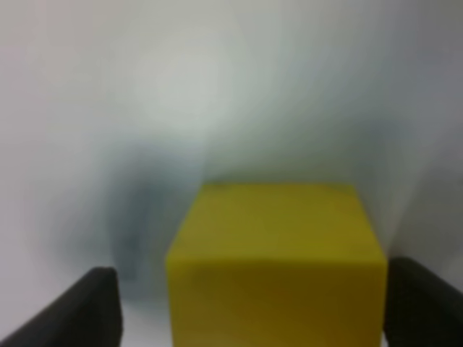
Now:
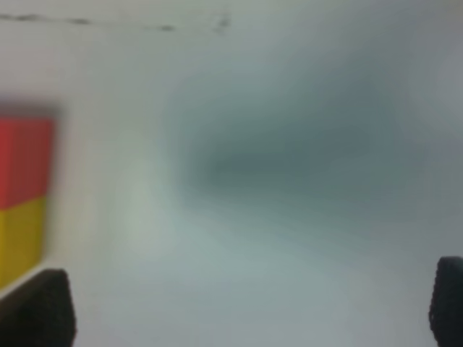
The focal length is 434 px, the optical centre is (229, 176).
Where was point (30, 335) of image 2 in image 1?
on the gripper
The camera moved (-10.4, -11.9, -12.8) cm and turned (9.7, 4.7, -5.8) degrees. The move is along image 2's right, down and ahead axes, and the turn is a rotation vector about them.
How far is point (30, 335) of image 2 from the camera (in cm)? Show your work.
Match in image 1: it moves with the camera, so can't triangulate
Estimated depth ≈ 9.9 cm
